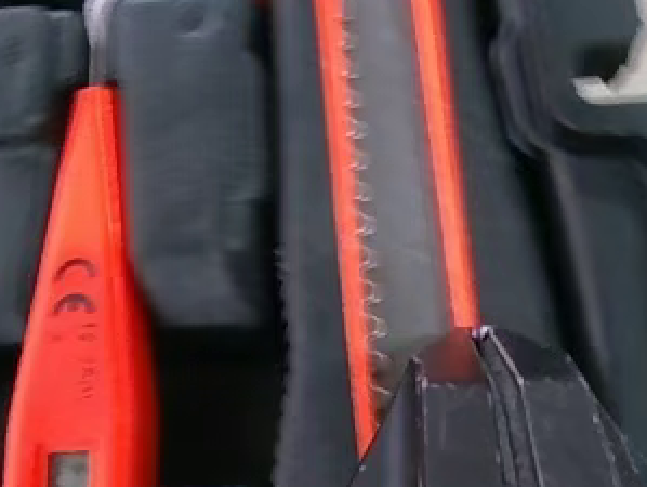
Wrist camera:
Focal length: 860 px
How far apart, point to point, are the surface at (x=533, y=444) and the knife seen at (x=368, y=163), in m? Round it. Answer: Roughly 0.05 metres.
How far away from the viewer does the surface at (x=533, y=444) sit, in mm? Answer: The surface at (x=533, y=444) sits about 68 millimetres away.
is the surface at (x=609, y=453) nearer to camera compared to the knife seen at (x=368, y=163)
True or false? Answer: True.
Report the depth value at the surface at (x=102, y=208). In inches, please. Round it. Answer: It's about 5 inches away.
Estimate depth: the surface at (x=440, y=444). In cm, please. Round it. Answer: It's roughly 7 centimetres from the lens.
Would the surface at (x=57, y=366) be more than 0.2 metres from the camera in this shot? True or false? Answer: False.
